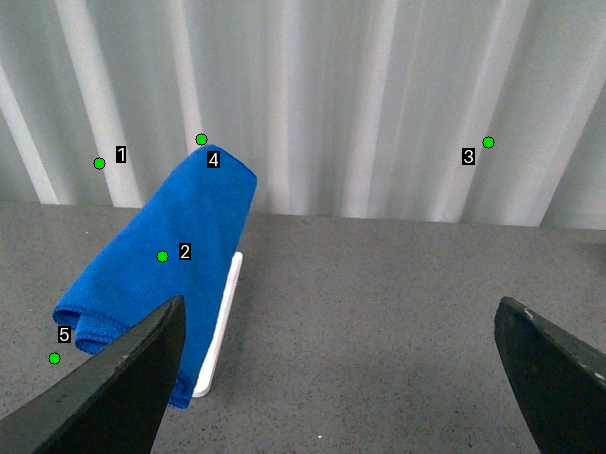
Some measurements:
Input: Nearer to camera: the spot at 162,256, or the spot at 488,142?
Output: The spot at 162,256.
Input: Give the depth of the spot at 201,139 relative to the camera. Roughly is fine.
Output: 62 centimeters.
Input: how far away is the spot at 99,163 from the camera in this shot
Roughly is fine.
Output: 67 centimeters.
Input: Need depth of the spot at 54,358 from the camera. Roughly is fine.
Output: 41 centimeters.
